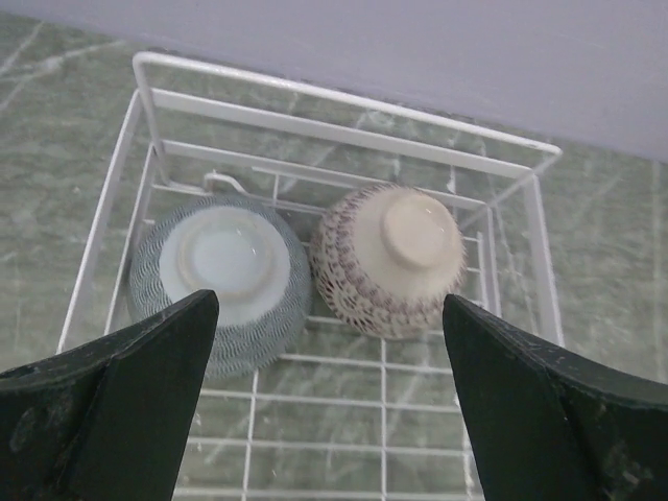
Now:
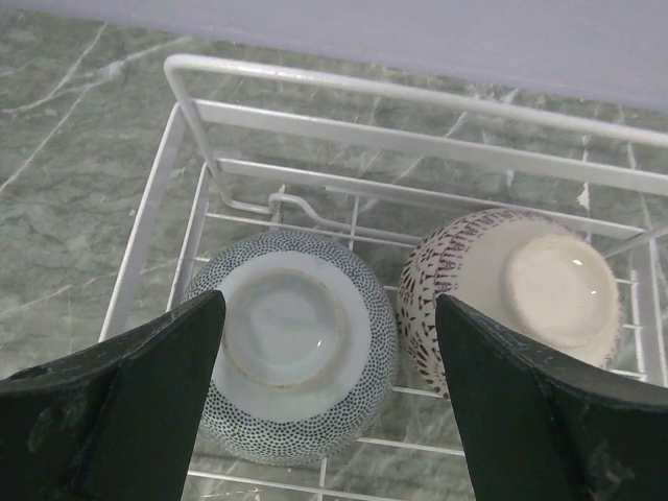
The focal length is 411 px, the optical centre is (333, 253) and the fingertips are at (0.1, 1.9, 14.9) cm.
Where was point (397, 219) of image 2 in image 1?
[310, 198]
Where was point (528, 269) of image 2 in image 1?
[398, 217]
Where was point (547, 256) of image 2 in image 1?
[410, 207]
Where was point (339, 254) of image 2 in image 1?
[266, 210]
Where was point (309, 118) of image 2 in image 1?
[244, 108]
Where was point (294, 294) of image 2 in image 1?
[232, 232]
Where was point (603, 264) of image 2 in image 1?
[447, 213]
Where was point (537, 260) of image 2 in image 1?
[403, 211]
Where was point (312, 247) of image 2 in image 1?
[244, 204]
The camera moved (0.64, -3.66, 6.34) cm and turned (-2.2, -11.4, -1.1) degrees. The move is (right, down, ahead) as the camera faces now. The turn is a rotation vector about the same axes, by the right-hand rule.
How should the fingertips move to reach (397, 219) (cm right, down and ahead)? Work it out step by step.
Match in image 1: (310, 198)
Lens distortion: small
Corrected for the turn = (310, 198) rotated by (2.2, 11.4, 1.1) degrees = (394, 182)
Disparity in y = 182 - 219 = -37 px
Pixels from centre = 182 - 253 = -71 px
Depth = (focal length · move down - pixels from centre · move ahead) / disparity = (411 · (-3.66) - (-71) · 6.34) / (-37) = (-1504.26 - (-450.14)) / (-37) = -1054.12 / (-37) = 28.5 cm
Right of the camera = (x - centre x) · depth / focal length = (397 - 333) · 28.5 / 411 = 4.4 cm
Down from the camera = (y - centre y) · depth / focal length = (219 - 253) · 28.5 / 411 = -2.4 cm
Offset = (right, down, depth) - fingertips = (4.4, -2.4, 28.5) - (0.1, 1.9, 14.9) = (4.3, -4.3, 13.6) cm
Between the fingers? no
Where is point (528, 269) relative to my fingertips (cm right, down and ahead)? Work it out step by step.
Match in image 1: (398, 217)
Lens distortion: small
Corrected for the turn = (398, 217) rotated by (2.2, 11.4, 1.1) degrees = (487, 201)
Disparity in y = 201 - 269 = -68 px
Pixels from centre = 201 - 253 = -52 px
Depth = (focal length · move down - pixels from centre · move ahead) / disparity = (411 · (-3.66) - (-52) · 6.34) / (-68) = (-1504.26 - (-329.68)) / (-68) = -1174.58 / (-68) = 17.3 cm
Right of the camera = (x - centre x) · depth / focal length = (528 - 333) · 17.3 / 411 = 8.2 cm
Down from the camera = (y - centre y) · depth / focal length = (269 - 253) · 17.3 / 411 = 0.7 cm
Offset = (right, down, depth) - fingertips = (8.2, 0.7, 17.3) - (0.1, 1.9, 14.9) = (8.1, -1.2, 2.4) cm
Between the fingers? no
